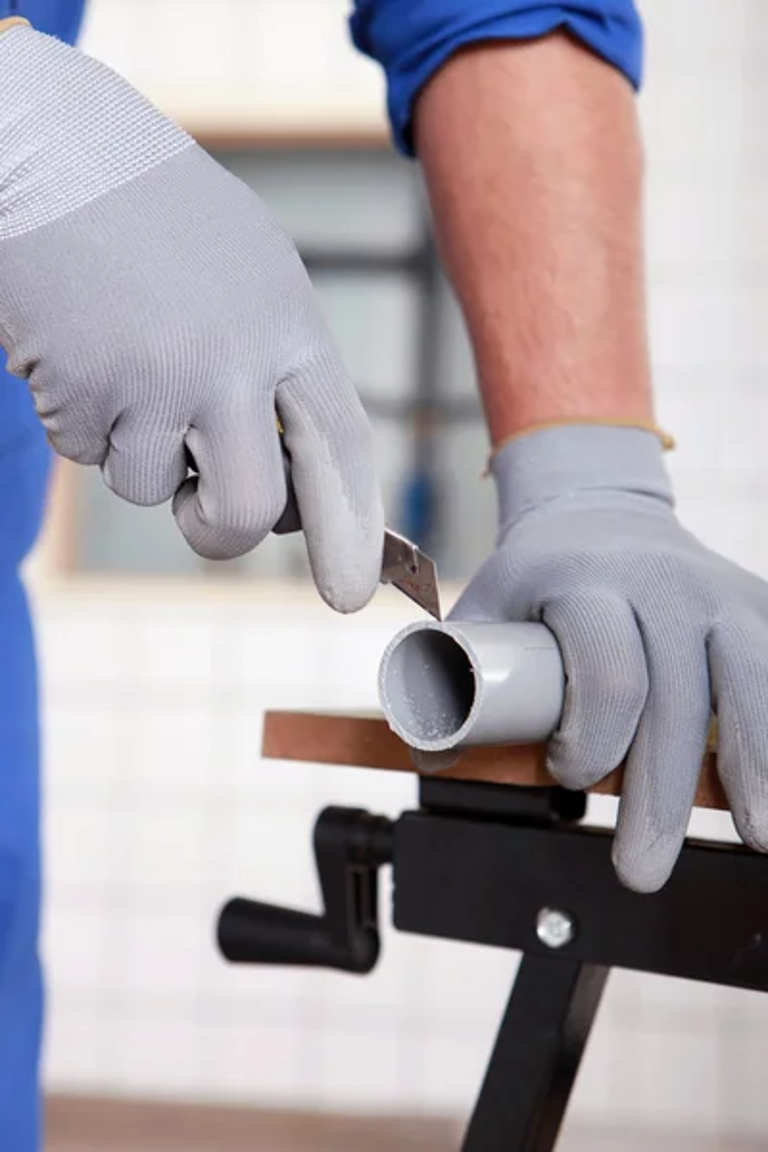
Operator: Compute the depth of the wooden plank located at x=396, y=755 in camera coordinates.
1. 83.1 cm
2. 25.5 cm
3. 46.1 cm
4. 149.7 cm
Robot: 1
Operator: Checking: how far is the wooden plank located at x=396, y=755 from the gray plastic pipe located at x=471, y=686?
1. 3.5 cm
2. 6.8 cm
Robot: 2
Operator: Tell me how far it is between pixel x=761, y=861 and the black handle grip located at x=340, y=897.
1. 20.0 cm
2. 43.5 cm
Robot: 1
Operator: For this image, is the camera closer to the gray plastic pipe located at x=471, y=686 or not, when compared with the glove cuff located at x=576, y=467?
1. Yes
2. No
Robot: 1
